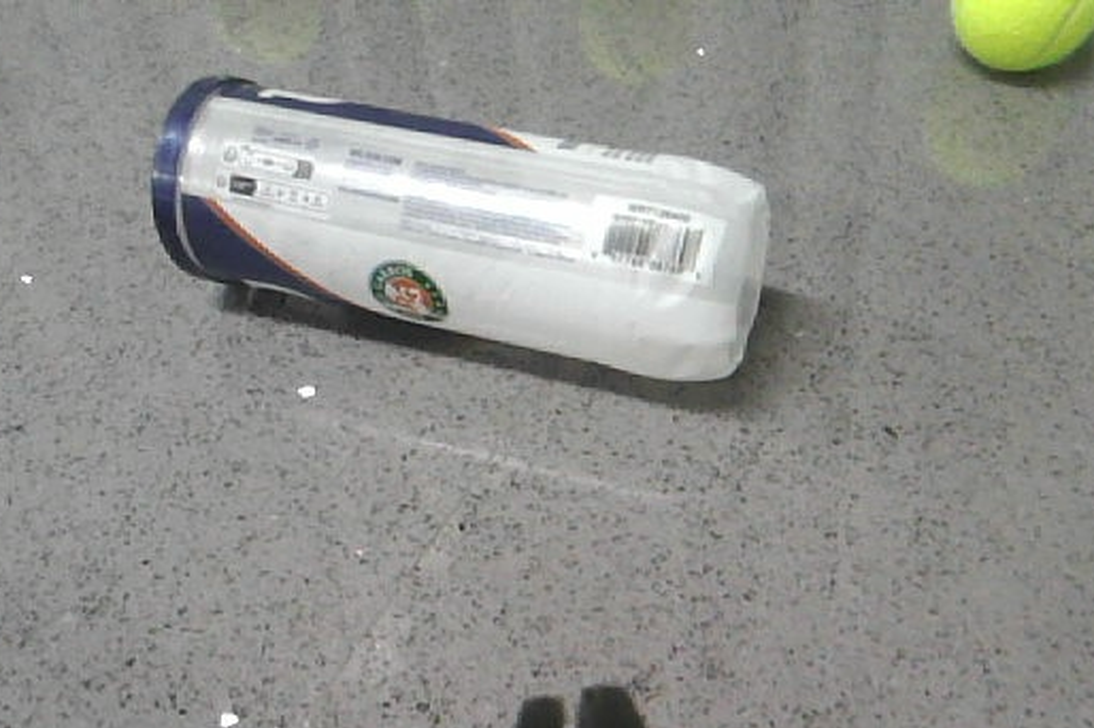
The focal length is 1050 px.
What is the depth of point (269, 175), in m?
0.369
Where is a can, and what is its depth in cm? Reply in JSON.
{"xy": [577, 250], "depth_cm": 34.2}
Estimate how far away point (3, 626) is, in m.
0.328
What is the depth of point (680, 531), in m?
0.343
